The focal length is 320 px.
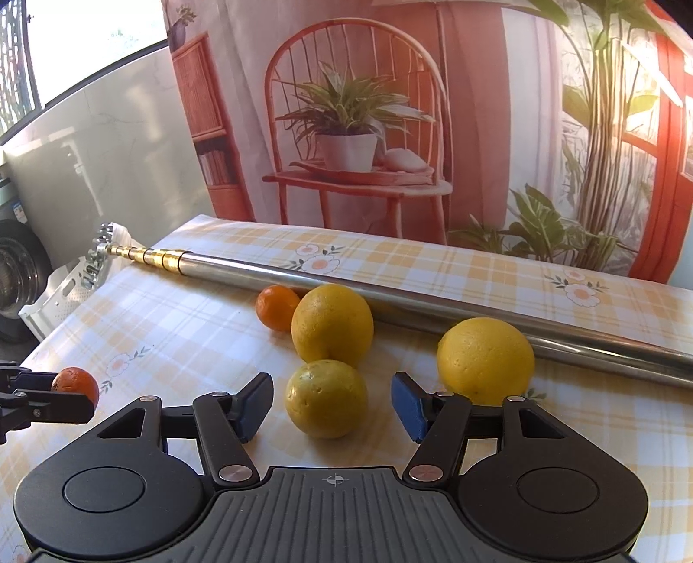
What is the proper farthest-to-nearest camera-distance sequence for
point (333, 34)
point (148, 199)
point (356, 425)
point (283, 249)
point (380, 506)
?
point (148, 199)
point (333, 34)
point (283, 249)
point (356, 425)
point (380, 506)

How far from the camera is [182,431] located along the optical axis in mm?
85

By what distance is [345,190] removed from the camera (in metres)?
0.685

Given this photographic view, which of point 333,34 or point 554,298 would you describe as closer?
point 554,298

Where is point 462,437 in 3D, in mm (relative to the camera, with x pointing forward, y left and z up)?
(72, -33, -33)

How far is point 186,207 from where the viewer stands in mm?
1147

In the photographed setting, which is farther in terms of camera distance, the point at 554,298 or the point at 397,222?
the point at 397,222

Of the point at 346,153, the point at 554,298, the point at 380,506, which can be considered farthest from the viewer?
the point at 346,153

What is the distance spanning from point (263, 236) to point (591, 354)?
38.8 cm

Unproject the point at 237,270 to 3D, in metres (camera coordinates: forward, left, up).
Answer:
(0.308, 0.093, 0.033)

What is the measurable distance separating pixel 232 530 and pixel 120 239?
25.74 inches

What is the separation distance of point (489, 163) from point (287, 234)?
38.0 cm

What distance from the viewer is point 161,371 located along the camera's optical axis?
0.248 meters

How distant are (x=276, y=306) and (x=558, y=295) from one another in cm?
24.9

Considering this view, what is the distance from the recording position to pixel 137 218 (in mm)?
1104

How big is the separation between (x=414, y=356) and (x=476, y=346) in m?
0.065

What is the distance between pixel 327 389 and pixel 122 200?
1.287 metres

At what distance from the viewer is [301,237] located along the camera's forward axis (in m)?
0.398

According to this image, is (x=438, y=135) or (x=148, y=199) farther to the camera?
(x=148, y=199)

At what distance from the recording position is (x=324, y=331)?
0.198 meters

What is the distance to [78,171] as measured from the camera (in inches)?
35.66

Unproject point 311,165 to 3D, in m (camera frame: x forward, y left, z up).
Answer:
(0.689, 0.048, 0.313)

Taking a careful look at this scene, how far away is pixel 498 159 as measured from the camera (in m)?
0.474
